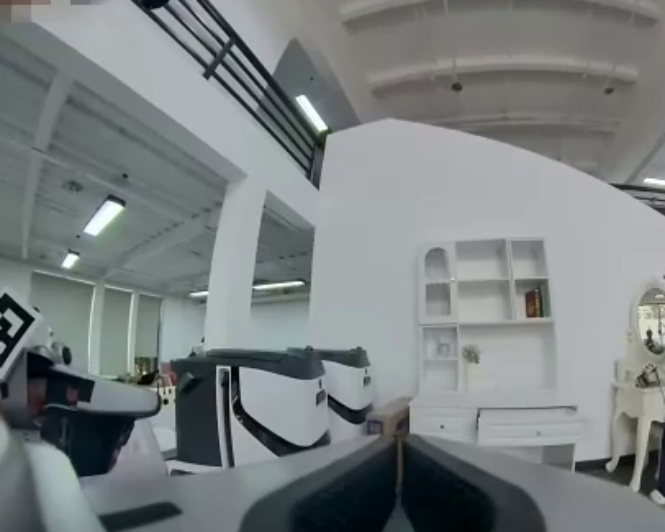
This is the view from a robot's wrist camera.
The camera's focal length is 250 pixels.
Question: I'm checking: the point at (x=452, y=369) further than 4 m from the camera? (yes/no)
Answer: no

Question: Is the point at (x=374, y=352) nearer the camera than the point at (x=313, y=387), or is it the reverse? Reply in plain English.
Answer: Of the point at (x=313, y=387) and the point at (x=374, y=352), the one nearer the lens is the point at (x=313, y=387).

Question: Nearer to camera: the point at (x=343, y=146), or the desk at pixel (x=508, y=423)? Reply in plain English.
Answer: Of the two, the point at (x=343, y=146) and the desk at pixel (x=508, y=423), the one nearest the camera is the desk at pixel (x=508, y=423).

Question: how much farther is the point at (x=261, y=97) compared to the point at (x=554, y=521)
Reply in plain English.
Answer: Relative to the camera, the point at (x=261, y=97) is deeper than the point at (x=554, y=521) by 2.46 m.

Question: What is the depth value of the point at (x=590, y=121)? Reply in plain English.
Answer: The distance from the camera to the point at (x=590, y=121) comes out to 3.52 m.

